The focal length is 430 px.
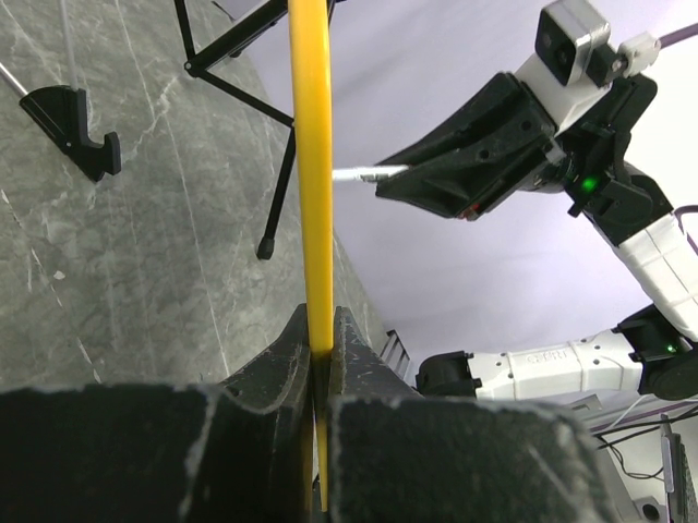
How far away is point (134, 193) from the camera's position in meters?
0.37

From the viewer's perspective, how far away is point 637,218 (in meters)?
0.38

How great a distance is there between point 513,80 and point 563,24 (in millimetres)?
43

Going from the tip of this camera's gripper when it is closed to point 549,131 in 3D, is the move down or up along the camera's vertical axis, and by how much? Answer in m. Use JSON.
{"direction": "up", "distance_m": 0.107}

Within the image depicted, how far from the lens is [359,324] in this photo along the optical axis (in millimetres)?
727

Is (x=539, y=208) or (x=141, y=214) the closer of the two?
(x=141, y=214)

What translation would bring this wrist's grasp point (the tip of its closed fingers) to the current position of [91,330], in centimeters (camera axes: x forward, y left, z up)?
(12.4, 16.0, -2.5)

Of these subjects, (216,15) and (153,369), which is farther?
(216,15)

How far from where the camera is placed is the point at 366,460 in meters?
0.03

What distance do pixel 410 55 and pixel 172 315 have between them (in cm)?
66.3

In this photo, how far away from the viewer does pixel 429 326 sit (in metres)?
0.86

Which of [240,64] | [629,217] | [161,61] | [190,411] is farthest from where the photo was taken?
[240,64]

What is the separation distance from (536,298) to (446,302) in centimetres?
16.4

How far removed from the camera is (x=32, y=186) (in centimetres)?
28.0

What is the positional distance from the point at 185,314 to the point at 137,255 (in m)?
0.06

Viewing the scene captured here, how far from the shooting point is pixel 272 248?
0.51 m

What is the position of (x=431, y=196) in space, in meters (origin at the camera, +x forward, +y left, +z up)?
(0.330, -0.065, 0.052)

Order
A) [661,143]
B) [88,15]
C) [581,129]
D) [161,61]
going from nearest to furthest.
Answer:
[581,129]
[88,15]
[161,61]
[661,143]

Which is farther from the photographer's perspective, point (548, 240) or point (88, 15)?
point (548, 240)

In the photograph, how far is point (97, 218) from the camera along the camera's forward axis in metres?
0.32

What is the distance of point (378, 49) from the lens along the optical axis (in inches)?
31.26

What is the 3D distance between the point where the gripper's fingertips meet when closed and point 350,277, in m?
0.65

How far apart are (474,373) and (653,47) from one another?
38.8cm

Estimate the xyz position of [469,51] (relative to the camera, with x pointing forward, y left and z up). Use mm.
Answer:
(756, -217, 379)

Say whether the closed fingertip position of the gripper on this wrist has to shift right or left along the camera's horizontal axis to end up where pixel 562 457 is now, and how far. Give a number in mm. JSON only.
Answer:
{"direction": "right", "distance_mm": 22}

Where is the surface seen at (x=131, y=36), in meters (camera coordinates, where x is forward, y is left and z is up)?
(0.472, 0.242, 0.255)
